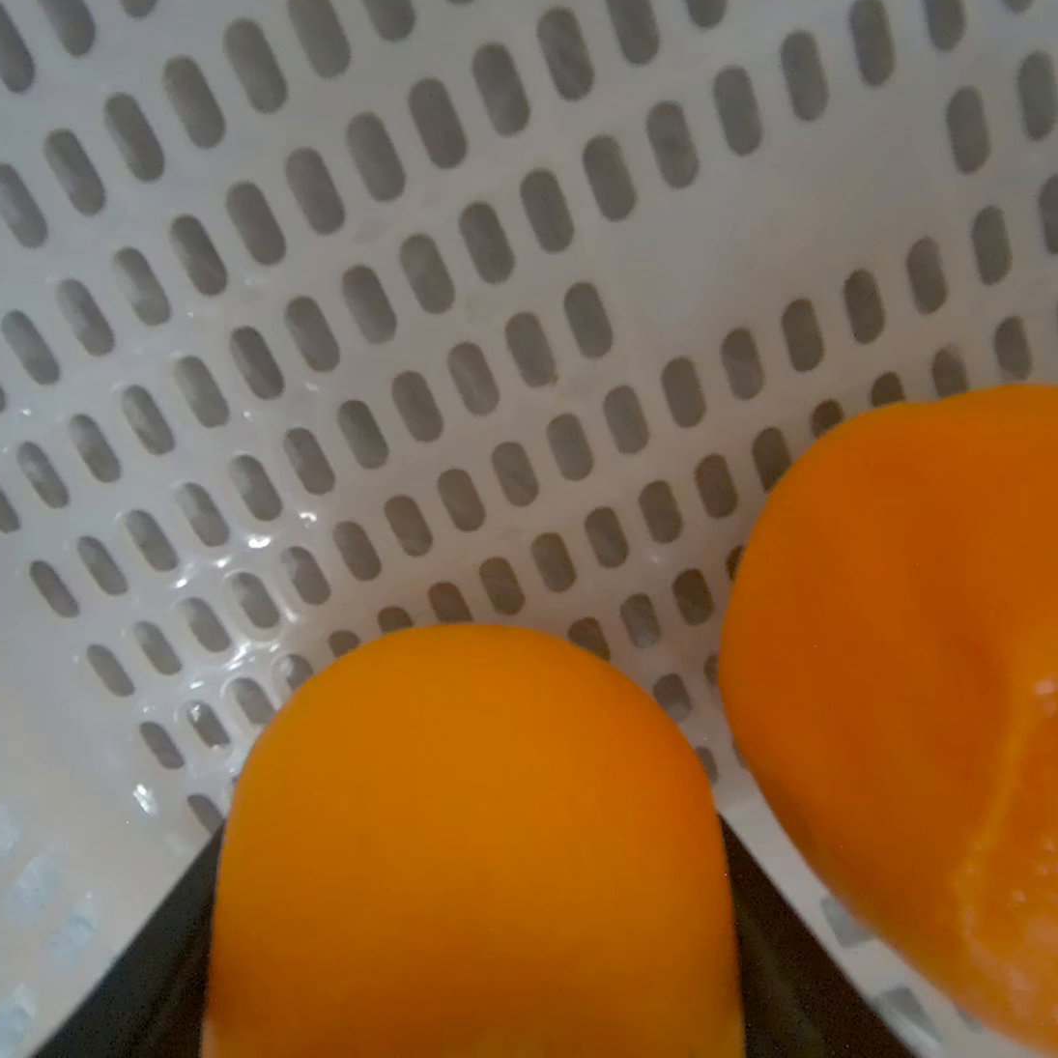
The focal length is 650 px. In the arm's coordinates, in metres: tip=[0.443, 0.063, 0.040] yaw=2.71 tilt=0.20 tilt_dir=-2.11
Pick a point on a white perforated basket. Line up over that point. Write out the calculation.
White perforated basket: at (247, 300)
Spot straight below the gripper: (469, 757)
Offset right in the picture ~ -0.032 m
Offset up in the picture ~ 0.072 m
Picture right, in the arm's axes = (cos(yaw), sin(yaw)) = (cos(2.71), sin(2.71)) = (-0.908, 0.418)
Picture up, in the arm's axes = (-sin(yaw), cos(yaw)) = (-0.418, -0.908)
Move = offset right * picture right + offset up * picture up = -0.032 * (-0.908, 0.418) + 0.072 * (-0.418, -0.908) = (-0.001, -0.079) m
Target = tip + move = (0.443, 0.063) + (-0.001, -0.079) = (0.442, -0.016) m
Distance to move = sqrt((-0.001)**2 + (-0.079)**2) = 0.079 m
Lined up already (within 0.02 m)? 0.079 >= 0.02, so no
